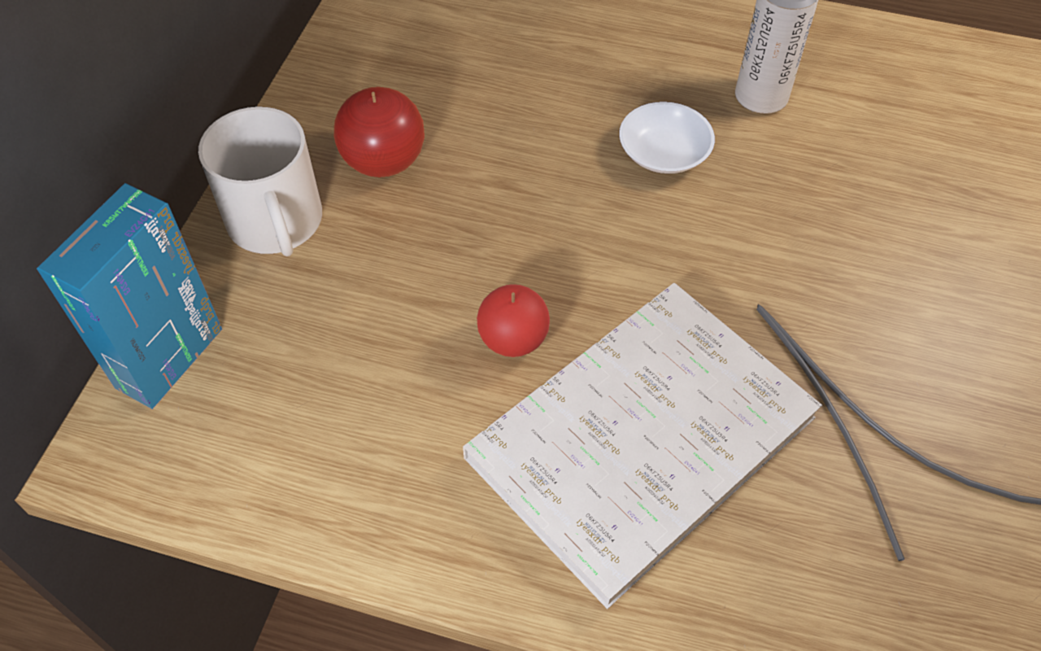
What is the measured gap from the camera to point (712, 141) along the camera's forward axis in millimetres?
950

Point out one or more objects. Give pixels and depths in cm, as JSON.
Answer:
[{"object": "bowl", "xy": [667, 137], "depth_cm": 97.8}, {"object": "book", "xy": [640, 440], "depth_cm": 77.6}]

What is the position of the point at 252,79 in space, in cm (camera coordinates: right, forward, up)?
(-29.7, 112.4, 27.2)

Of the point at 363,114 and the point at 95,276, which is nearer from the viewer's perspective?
the point at 95,276

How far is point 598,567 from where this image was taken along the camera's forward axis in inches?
28.35

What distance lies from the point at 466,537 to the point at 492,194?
0.34m

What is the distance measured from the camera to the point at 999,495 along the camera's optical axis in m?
0.77

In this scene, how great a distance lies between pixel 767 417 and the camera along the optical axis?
2.584 ft

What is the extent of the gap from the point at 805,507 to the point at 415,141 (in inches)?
18.06

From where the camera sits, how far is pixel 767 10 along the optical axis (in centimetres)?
90.5

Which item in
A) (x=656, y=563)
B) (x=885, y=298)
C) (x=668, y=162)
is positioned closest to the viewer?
(x=656, y=563)

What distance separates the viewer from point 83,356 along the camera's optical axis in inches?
36.62

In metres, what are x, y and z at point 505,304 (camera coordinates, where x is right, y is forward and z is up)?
(-0.012, 0.806, 0.016)

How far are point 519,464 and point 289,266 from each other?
0.29 m

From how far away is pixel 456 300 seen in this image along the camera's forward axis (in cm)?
87.5

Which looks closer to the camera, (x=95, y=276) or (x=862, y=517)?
(x=95, y=276)

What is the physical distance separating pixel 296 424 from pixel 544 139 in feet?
1.22

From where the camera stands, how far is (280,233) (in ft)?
2.74
